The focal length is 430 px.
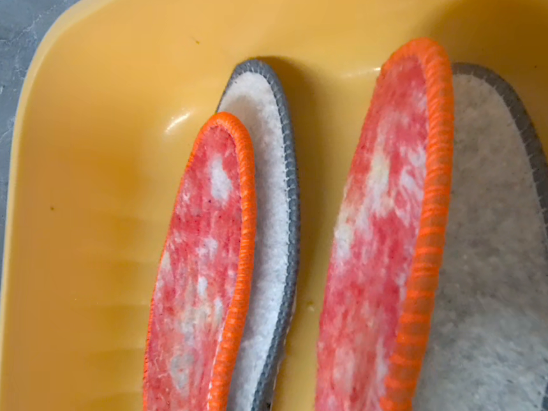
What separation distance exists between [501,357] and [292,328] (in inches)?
3.40

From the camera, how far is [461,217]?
0.423 feet

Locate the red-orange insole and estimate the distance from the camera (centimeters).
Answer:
(371, 291), 9.9 centimeters

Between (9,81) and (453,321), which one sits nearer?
(453,321)

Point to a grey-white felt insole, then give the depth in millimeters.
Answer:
[490, 291], 121 millimeters

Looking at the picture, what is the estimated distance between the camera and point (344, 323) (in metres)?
0.111

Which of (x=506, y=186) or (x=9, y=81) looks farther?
(x=9, y=81)

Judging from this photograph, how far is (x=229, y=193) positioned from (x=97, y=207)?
9.2cm

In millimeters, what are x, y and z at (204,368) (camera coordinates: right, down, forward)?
(-27, 61, 174)

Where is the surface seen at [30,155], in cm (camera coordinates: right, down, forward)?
(-11.0, -2.0, 21.4)

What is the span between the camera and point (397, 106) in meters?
0.107

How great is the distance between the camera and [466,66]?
137mm

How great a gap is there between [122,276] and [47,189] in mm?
54

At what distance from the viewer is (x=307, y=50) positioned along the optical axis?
0.175 metres

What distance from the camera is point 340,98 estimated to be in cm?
17.6

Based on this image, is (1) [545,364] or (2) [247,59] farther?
(2) [247,59]

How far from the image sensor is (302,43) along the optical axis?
0.563ft

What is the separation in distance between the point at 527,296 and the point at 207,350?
0.384 ft

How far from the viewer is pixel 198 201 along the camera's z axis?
19.6 cm
